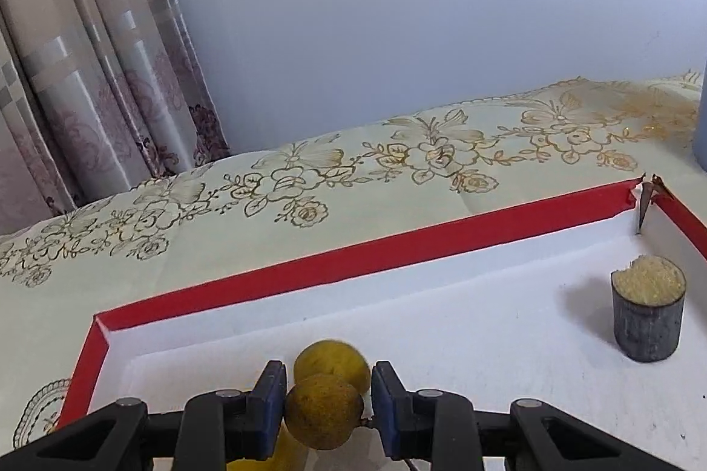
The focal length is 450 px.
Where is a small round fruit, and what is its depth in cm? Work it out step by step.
Pixel: (324, 409)
Edges: (299, 442), (343, 380)
Apparent size = √((343 − 299)² + (442 − 380)²) = 76 px
Physical size ≈ 2.5 cm
Depth = focal length × physical size / apparent size = 450 × 2.5 / 76 = 14.8 cm
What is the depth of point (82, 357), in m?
0.201
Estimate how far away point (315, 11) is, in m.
0.883
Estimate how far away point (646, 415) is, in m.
0.145
